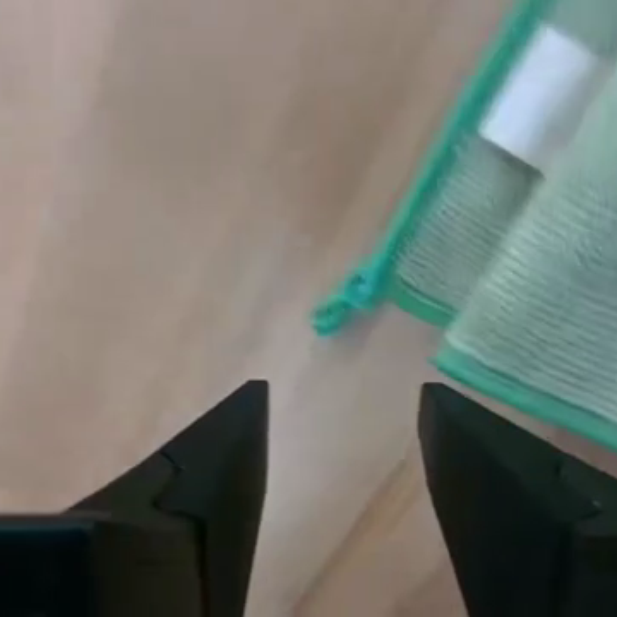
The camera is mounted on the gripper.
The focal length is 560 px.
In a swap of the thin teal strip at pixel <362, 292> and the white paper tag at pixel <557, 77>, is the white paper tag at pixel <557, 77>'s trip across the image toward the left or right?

left

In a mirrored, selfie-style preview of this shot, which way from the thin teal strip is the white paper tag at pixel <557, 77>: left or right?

left

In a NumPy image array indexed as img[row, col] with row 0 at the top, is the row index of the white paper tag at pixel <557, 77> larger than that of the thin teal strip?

no

